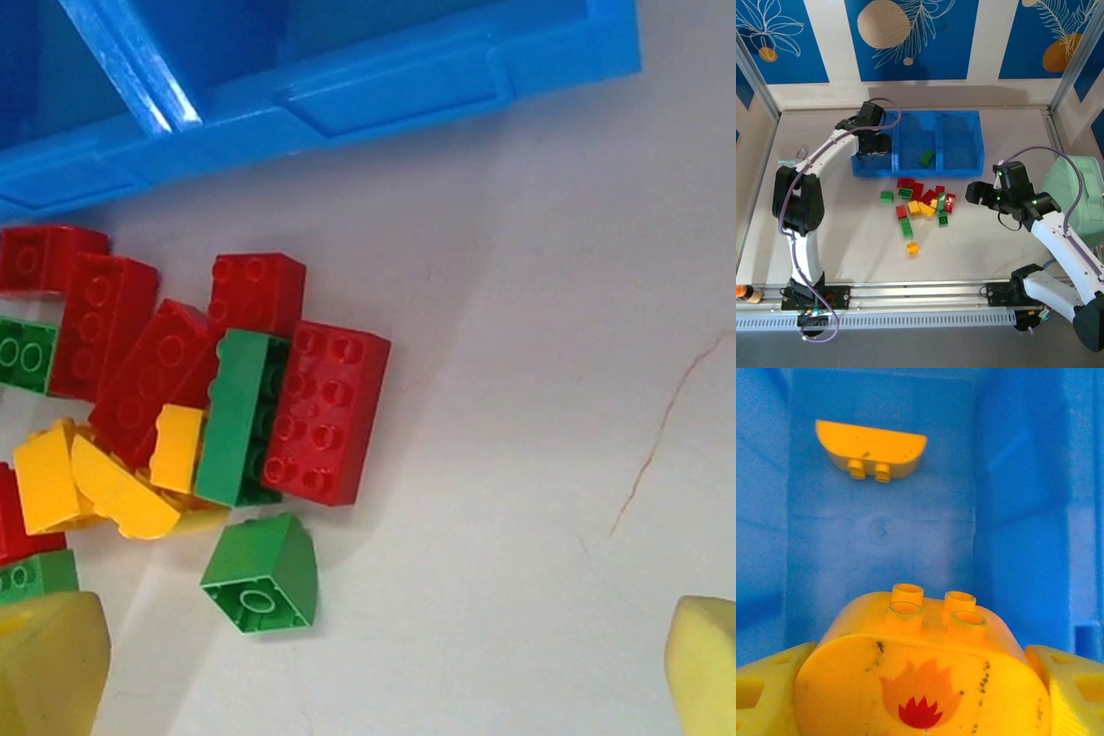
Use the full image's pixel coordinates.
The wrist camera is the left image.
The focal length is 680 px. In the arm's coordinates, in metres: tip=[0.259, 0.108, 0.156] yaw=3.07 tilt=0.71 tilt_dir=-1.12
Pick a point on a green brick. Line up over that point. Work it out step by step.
Green brick: at (263, 572)
Where the gripper would land: (557, 538)
Gap right in the image: about -0.095 m
Gap up in the image: about -0.013 m
Image right, in the arm's axes = (cos(yaw), sin(yaw)) = (cos(3.07), sin(3.07)) = (-0.997, 0.072)
Image up, in the arm's axes = (-sin(yaw), cos(yaw)) = (-0.072, -0.997)
Move = gap right * image right + gap up * image up = -0.095 * (-0.997, 0.072) + (-0.013) * (-0.072, -0.997) = (0.096, 0.006) m
Goal = tip + move = (0.259, 0.108) + (0.096, 0.006) = (0.355, 0.114) m
Distance to move = sqrt(0.096^2 + 0.006^2) = 0.096 m
Lined up to begin with (within 0.02 m)? 0.096 >= 0.02, so no
